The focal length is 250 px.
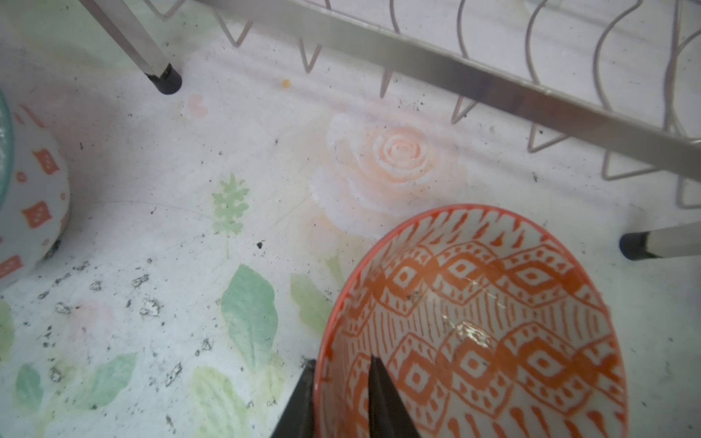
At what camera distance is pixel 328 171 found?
15.4 centimetres

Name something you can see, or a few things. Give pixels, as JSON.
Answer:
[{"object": "orange-and-white bowl", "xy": [493, 322]}]

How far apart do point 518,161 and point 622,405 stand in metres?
0.12

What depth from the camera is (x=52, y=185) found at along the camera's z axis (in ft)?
0.36

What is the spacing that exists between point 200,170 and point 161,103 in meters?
0.05

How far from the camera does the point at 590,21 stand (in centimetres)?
17.7

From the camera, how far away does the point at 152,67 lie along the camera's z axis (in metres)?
0.14

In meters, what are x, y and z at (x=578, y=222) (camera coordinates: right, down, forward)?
(0.149, -0.006, 0.155)

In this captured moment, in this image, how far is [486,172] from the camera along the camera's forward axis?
0.517ft

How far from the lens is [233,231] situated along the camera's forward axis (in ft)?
0.48

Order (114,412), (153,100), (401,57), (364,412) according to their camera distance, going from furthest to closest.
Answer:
(153,100) > (114,412) > (364,412) > (401,57)

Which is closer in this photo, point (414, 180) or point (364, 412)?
point (364, 412)

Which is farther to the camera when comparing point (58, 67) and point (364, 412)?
point (58, 67)

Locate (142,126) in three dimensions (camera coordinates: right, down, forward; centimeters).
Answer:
(-12.7, -6.3, 15.5)

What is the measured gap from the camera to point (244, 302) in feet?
0.46

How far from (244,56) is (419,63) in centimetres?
13.9

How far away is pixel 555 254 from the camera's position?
0.10 m

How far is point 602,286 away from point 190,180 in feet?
0.85
